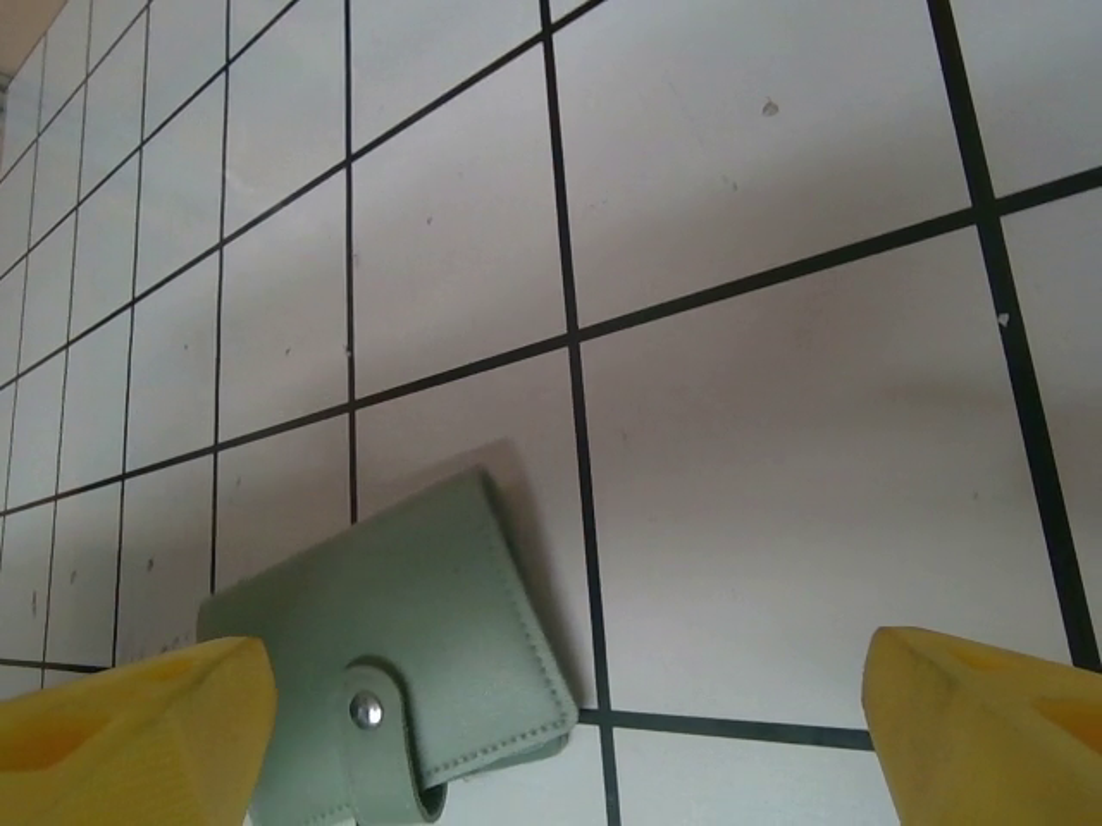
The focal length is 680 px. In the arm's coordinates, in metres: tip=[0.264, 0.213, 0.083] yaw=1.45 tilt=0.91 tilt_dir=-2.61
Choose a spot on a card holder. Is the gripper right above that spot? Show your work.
Card holder: at (405, 628)
Going straight down, the gripper lands at: (767, 627)
Offset right in the image ≈ -0.097 m
Offset up in the image ≈ -0.002 m
Image right, in the arm's axes = (cos(yaw), sin(yaw)) = (cos(1.45), sin(1.45)) = (0.121, 0.993)
Image up, in the arm's axes = (-sin(yaw), cos(yaw)) = (-0.993, 0.121)
Move = offset right · image right + offset up · image up = -0.097 · (0.121, 0.993) + (-0.002) · (-0.993, 0.121) = (-0.010, -0.097) m
Goal = tip + move = (0.264, 0.213) + (-0.010, -0.097) = (0.254, 0.116) m
Length of the move = √((-0.010)² + (-0.097)²) = 0.098 m
Lined up (within 0.02 m)? 0.098 ≥ 0.02, so no
